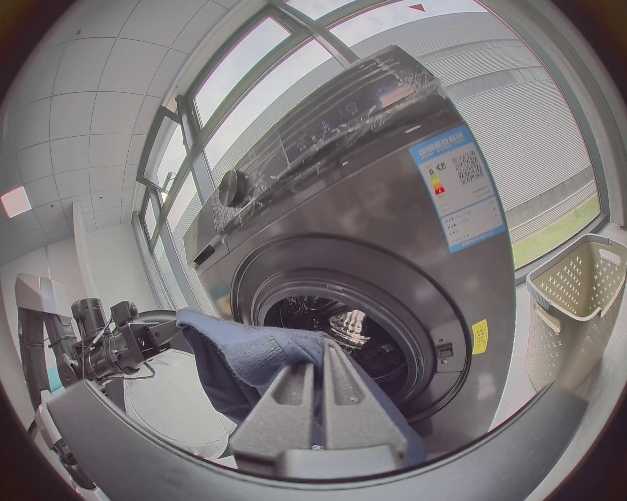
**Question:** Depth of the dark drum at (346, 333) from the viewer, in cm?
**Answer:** 59.0 cm.

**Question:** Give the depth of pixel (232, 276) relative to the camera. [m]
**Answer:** 0.320 m.

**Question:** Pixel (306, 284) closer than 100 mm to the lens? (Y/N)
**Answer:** N.

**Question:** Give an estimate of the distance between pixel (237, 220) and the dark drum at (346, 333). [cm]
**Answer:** 54.8 cm.

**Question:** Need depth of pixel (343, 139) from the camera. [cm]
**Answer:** 15.6 cm.

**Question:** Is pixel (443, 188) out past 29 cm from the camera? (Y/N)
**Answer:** N.

